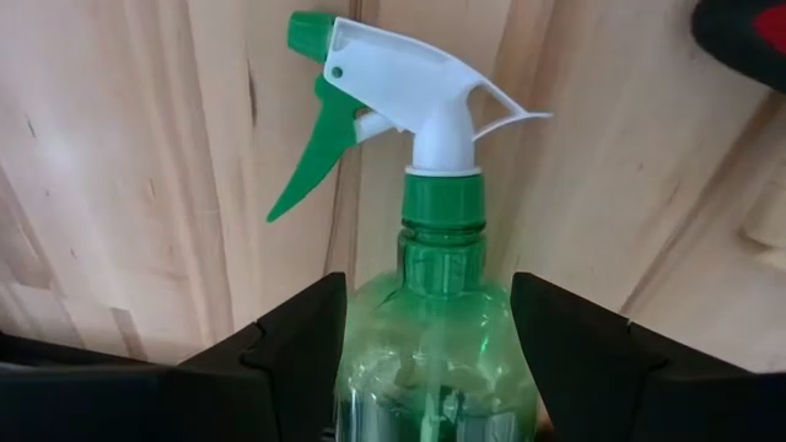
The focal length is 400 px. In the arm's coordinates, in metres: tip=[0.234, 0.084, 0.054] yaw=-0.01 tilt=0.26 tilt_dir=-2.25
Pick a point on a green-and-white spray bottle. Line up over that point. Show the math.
Green-and-white spray bottle: at (435, 384)
Where the gripper would land: (441, 232)
Error right in the image: about 0.002 m
Error up in the image: about -0.048 m
Image right, in the arm's axes = (cos(yaw), sin(yaw)) = (cos(-0.01), sin(-0.01)) = (1.000, -0.010)
Image up, in the arm's axes = (-sin(yaw), cos(yaw)) = (0.010, 1.000)
Move = error right * image right + error up * image up = 0.002 * (1.000, -0.010) + (-0.048) * (0.010, 1.000) = (0.002, -0.048) m
Goal = tip + move = (0.234, 0.084) + (0.002, -0.048) = (0.236, 0.036) m
Distance to move = sqrt(0.002^2 + (-0.048)^2) = 0.048 m
Already lined up (within 0.02 m)? 0.048 >= 0.02, so no
